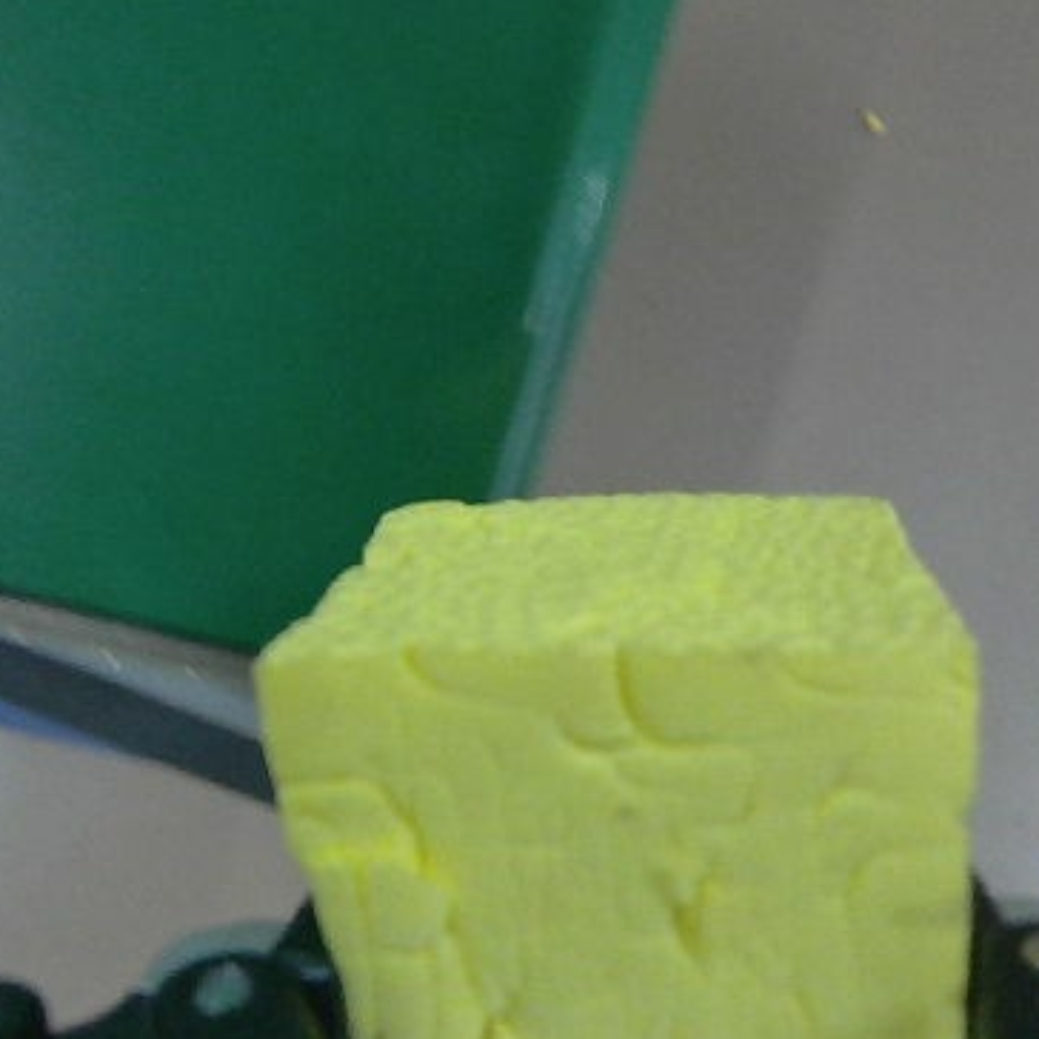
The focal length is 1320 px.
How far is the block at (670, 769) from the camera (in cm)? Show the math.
True span ≈ 5.6 cm
Endpoints: (272, 769), (977, 769)
Apparent span = 977 - 272 = 705 px
Distance = focal length * true span / apparent span = 1320 * 5.6 / 705 = 10.5 cm
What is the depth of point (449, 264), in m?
0.202
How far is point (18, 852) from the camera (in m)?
0.276
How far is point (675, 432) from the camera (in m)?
0.269
